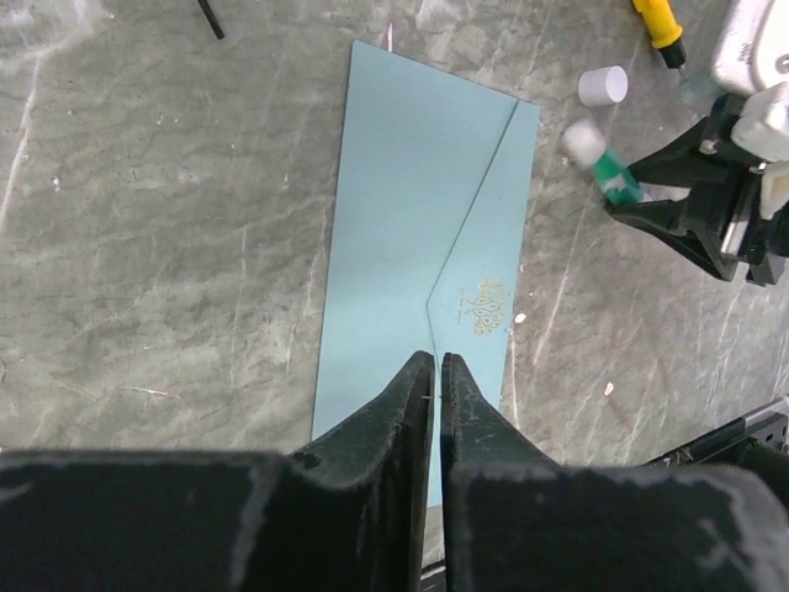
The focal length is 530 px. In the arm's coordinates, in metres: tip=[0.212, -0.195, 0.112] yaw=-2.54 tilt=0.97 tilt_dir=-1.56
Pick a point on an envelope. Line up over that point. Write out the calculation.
Envelope: pixel (440, 135)
Where the gripper would land: (296, 313)
Gap right in the picture: about 0.071 m
Gap up in the picture: about 0.081 m
Picture right, in the arm's axes = (cos(yaw), sin(yaw)) = (cos(-2.54), sin(-2.54)) = (-0.824, -0.566)
Picture up, in the arm's axes = (-sin(yaw), cos(yaw)) = (0.566, -0.824)
Move = gap right * picture right + gap up * picture up = 0.071 * (-0.824, -0.566) + 0.081 * (0.566, -0.824) = (-0.013, -0.107) m
Goal = tip + move = (0.212, -0.195) + (-0.013, -0.107) = (0.199, -0.302) m
Distance to move = sqrt((-0.013)^2 + (-0.107)^2) = 0.108 m
Already lined up (within 0.02 m)? 0.108 >= 0.02, so no
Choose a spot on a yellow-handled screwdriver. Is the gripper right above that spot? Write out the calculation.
Yellow-handled screwdriver: pixel (670, 33)
Where the gripper would land: (296, 313)
Gap right in the picture: about 0.232 m
Gap up in the picture: about 0.157 m
Picture right, in the arm's axes = (cos(yaw), sin(yaw)) = (cos(-2.54), sin(-2.54)) = (-0.824, -0.566)
Picture up, in the arm's axes = (-sin(yaw), cos(yaw)) = (0.566, -0.824)
Move = gap right * picture right + gap up * picture up = 0.232 * (-0.824, -0.566) + 0.157 * (0.566, -0.824) = (-0.102, -0.261) m
Goal = tip + move = (0.212, -0.195) + (-0.102, -0.261) = (0.110, -0.456) m
Distance to move = sqrt((-0.102)^2 + (-0.261)^2) = 0.280 m
Lined up (within 0.02 m)? 0.280 >= 0.02, so no
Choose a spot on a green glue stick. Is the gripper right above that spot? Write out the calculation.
Green glue stick: pixel (586, 147)
Where the gripper would land: (296, 313)
Gap right in the picture: about 0.173 m
Gap up in the picture: about 0.084 m
Picture right, in the arm's axes = (cos(yaw), sin(yaw)) = (cos(-2.54), sin(-2.54)) = (-0.824, -0.566)
Picture up, in the arm's axes = (-sin(yaw), cos(yaw)) = (0.566, -0.824)
Move = gap right * picture right + gap up * picture up = 0.173 * (-0.824, -0.566) + 0.084 * (0.566, -0.824) = (-0.095, -0.167) m
Goal = tip + move = (0.212, -0.195) + (-0.095, -0.167) = (0.117, -0.362) m
Distance to move = sqrt((-0.095)^2 + (-0.167)^2) = 0.192 m
Lined up (within 0.02 m)? 0.192 >= 0.02, so no
